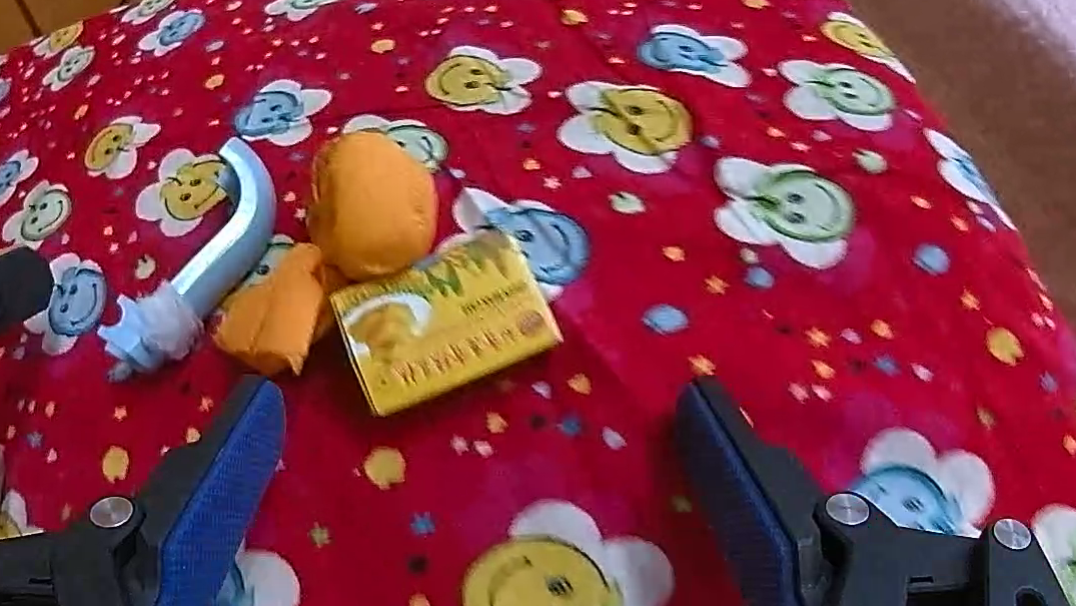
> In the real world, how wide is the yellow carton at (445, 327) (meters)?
0.026 m
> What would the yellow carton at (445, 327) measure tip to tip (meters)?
0.041 m
